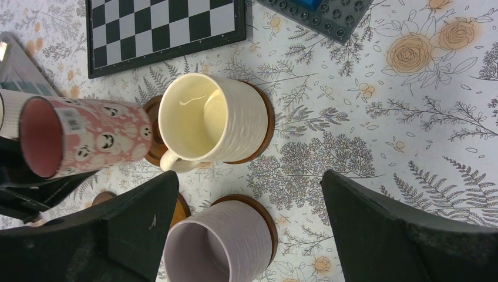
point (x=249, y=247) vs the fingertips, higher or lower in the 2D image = lower
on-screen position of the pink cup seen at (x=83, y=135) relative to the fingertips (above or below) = above
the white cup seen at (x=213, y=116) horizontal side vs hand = left
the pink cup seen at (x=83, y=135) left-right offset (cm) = left by 17.0
